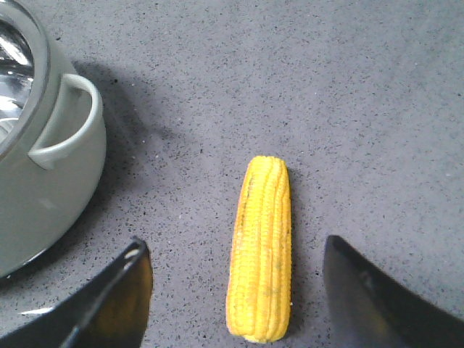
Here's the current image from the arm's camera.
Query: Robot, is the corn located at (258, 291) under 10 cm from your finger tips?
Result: No
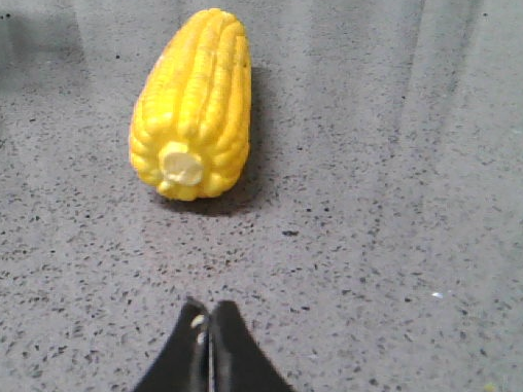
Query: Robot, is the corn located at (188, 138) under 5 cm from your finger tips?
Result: No
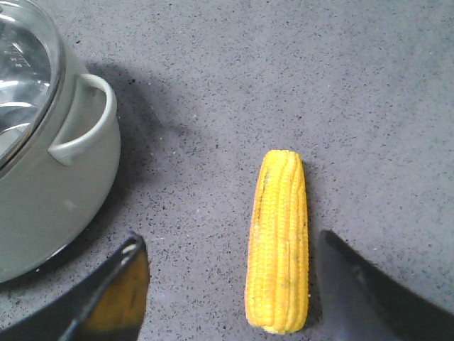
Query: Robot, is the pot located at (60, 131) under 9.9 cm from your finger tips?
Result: No
